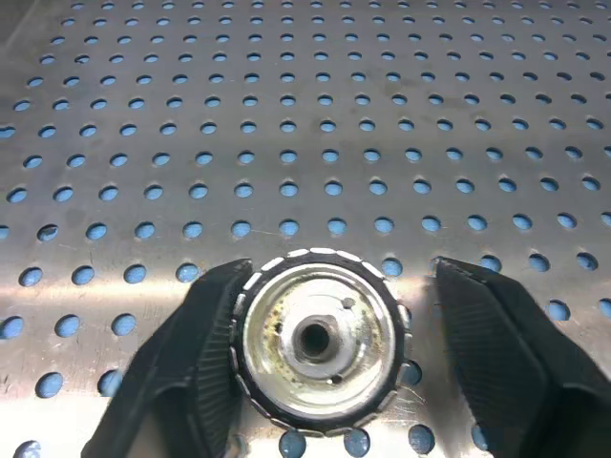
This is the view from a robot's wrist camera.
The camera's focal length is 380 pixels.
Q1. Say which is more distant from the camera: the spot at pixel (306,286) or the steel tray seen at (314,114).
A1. the steel tray seen at (314,114)

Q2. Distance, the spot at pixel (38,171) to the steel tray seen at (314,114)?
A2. 106 mm

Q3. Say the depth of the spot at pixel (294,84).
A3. 165 mm

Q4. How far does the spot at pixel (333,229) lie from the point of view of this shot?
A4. 125 mm

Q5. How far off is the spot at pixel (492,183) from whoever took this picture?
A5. 136 mm

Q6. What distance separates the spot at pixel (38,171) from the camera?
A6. 137 mm

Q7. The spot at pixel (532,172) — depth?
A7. 139 mm

